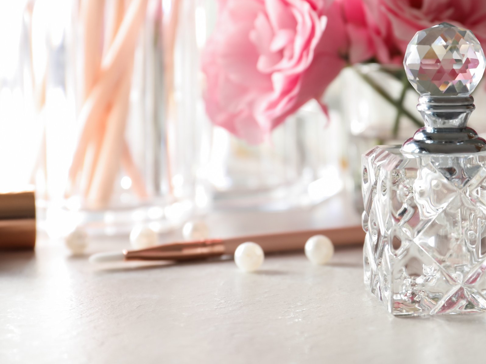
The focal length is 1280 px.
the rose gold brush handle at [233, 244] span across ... 0.8 centimetres
